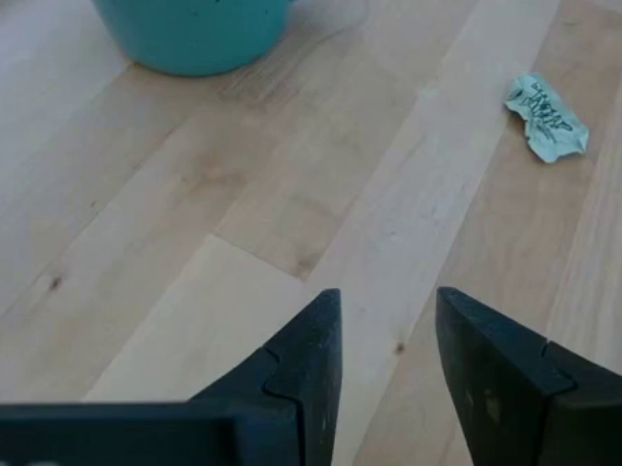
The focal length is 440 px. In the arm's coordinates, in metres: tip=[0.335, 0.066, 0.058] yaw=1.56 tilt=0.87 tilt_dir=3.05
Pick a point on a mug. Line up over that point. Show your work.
Mug: pixel (194, 23)
Going straight down, the gripper lands at: (355, 361)
Offset right in the picture ≈ -0.075 m
Offset up in the picture ≈ 0.138 m
Picture right, in the arm's axes = (cos(yaw), sin(yaw)) = (cos(1.56), sin(1.56)) = (0.011, 1.000)
Picture up, in the arm's axes = (-sin(yaw), cos(yaw)) = (-1.000, 0.011)
Move = offset right · picture right + offset up · picture up = -0.075 · (0.011, 1.000) + 0.138 · (-1.000, 0.011) = (-0.139, -0.073) m
Target = tip + move = (0.335, 0.066) + (-0.139, -0.073) = (0.196, -0.007) m
Distance to move = √((-0.139)² + (-0.073)²) = 0.157 m
Lined up to begin with (within 0.02 m)? 0.157 ≥ 0.02, so no
